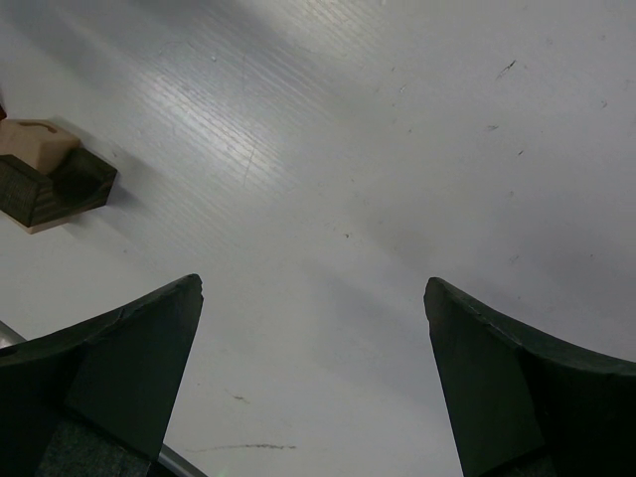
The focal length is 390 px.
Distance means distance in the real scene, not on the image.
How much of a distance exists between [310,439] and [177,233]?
0.593ft

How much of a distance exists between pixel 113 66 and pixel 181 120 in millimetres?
54

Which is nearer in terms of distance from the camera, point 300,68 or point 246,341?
point 300,68

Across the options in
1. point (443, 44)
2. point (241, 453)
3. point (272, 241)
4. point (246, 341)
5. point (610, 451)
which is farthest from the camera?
point (241, 453)

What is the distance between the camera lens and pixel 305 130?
0.23 m

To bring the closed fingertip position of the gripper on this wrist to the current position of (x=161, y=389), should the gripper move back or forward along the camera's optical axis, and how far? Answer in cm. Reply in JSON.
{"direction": "back", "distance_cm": 3.4}

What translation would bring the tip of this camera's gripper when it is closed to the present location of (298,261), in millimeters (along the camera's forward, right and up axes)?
(101, -12, 2)

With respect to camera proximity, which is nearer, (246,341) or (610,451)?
(610,451)

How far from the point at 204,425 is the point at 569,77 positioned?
34.0 centimetres

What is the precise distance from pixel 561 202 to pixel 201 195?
0.21 m

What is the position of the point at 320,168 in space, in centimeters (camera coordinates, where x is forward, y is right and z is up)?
(22.9, -0.3, 4.0)

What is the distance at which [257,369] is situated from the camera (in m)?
0.28

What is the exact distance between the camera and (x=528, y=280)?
22.2 cm

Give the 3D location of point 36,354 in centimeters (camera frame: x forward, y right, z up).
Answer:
(7.4, -5.6, -2.3)

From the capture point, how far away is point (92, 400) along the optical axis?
3.24 inches

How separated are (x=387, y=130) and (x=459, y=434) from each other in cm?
15.6

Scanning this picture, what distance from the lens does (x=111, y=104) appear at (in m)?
0.25

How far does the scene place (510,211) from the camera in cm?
21.3

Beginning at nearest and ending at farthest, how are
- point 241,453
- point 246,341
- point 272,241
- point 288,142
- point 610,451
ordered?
point 610,451, point 288,142, point 272,241, point 246,341, point 241,453

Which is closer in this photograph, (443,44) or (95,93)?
(443,44)

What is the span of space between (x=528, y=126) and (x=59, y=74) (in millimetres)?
284

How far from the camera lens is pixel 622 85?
0.18 m

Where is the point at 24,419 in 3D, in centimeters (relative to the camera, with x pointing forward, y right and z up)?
(6.4, -5.0, -3.0)

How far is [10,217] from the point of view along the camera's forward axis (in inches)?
8.65

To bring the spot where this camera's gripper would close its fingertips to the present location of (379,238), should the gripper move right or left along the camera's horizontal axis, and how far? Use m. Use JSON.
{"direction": "right", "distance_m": 0.037}

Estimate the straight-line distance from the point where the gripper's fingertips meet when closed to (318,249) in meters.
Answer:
0.10

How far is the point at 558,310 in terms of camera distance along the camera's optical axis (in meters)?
0.22
